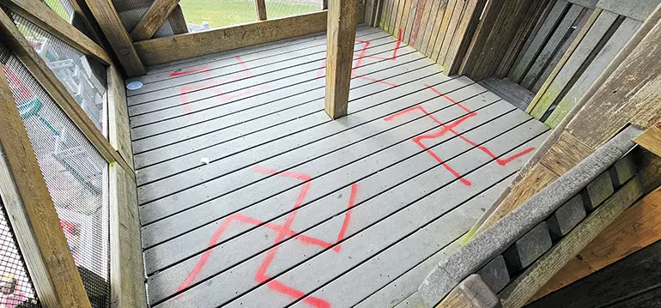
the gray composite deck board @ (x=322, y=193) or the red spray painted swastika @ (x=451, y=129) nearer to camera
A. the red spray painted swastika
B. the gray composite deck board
B
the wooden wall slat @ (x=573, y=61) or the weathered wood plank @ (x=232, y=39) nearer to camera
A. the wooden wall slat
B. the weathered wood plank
A
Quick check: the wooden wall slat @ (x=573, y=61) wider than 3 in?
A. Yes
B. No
A
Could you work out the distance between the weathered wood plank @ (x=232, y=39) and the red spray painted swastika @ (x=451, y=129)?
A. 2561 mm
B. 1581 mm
B
